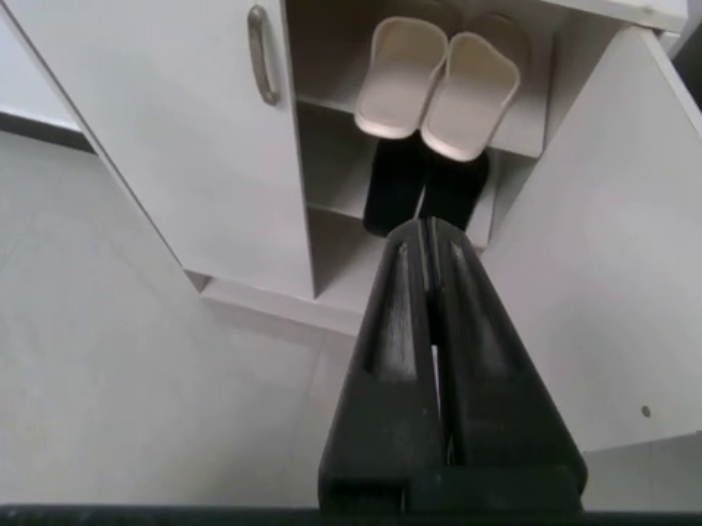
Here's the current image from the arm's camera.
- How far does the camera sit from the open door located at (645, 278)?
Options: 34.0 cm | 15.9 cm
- 34.0 cm
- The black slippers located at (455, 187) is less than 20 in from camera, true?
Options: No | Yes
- No
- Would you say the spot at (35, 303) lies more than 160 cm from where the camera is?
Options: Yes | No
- No
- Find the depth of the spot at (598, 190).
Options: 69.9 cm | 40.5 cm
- 40.5 cm
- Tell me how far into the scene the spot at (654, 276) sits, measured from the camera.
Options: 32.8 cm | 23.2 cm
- 32.8 cm
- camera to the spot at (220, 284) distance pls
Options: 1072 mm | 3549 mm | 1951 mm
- 1072 mm
